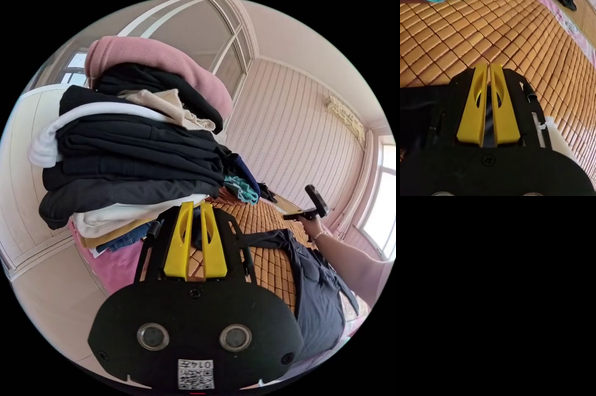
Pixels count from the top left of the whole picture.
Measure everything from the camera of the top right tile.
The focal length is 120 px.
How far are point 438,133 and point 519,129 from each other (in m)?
0.045

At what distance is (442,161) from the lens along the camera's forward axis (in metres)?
0.050

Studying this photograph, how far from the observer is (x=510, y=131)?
0.069 meters

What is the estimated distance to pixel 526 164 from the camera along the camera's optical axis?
5.2 cm

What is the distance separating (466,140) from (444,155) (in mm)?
15

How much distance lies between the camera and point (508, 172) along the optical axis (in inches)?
1.95

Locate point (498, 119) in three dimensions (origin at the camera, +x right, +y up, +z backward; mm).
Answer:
(0, -13, -74)

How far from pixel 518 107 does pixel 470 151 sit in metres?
0.040

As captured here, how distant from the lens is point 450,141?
62 millimetres

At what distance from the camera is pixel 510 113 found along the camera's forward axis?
76 millimetres

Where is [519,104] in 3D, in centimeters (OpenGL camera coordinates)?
(1.4, -0.5, -8.0)

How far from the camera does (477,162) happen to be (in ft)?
0.169

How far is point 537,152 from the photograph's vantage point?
0.056 metres

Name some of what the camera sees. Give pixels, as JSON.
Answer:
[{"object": "mat", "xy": [497, 25]}]

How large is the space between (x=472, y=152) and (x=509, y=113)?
0.033 meters
